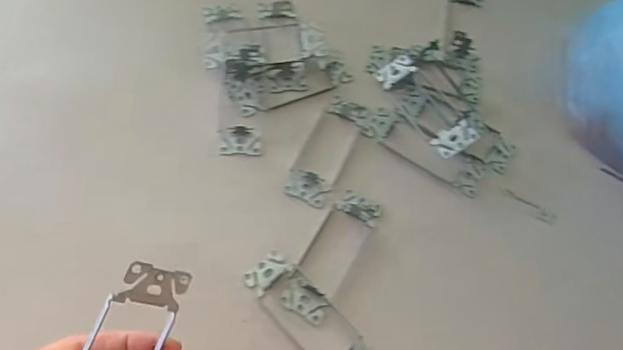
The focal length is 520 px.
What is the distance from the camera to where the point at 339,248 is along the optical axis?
1.254ft

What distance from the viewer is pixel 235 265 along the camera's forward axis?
14.55 inches

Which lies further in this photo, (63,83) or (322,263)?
(63,83)

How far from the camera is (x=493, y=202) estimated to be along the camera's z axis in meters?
0.420

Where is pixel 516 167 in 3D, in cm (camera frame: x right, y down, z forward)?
(17.1, -0.6, 43.2)

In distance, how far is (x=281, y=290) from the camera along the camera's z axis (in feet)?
1.191

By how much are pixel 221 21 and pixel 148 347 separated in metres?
0.309

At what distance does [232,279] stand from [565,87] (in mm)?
336

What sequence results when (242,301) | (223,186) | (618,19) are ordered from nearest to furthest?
(242,301) < (223,186) < (618,19)

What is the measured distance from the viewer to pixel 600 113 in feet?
1.427

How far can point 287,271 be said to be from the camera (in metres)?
0.367

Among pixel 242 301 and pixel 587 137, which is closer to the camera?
pixel 242 301

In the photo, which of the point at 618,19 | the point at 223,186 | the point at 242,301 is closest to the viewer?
the point at 242,301

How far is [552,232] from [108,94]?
0.372m

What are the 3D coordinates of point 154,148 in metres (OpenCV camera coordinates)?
(-0.122, -0.020, 0.401)

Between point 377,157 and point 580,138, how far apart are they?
0.177 metres

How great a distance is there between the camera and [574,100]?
449 millimetres

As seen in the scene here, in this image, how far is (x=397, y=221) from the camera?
0.399 meters

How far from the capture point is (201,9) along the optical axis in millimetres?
476

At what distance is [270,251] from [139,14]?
246 millimetres

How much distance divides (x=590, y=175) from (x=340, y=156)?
8.28 inches

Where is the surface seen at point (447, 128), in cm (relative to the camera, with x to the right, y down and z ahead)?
(11.3, -3.8, 42.9)
